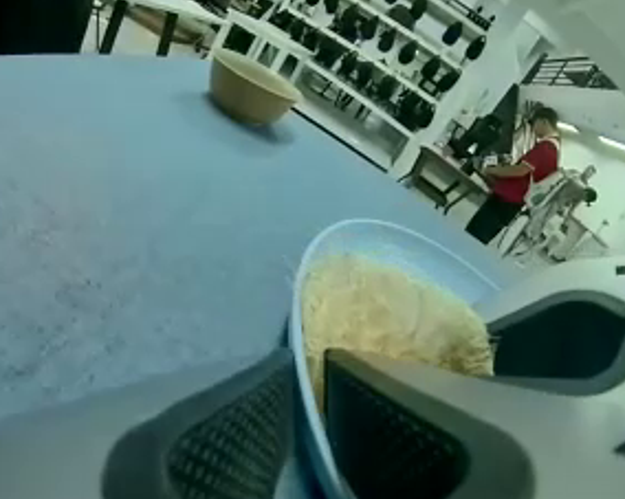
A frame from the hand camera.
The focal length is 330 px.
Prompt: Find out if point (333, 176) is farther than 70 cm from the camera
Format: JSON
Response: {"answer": false}

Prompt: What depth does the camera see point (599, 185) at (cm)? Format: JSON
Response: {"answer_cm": 370.1}

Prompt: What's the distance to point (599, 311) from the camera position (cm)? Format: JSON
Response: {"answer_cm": 11.0}

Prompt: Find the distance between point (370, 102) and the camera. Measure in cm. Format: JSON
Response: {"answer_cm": 295.3}

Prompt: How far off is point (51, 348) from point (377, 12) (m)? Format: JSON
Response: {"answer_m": 3.357}

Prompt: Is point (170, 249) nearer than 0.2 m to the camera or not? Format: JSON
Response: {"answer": true}

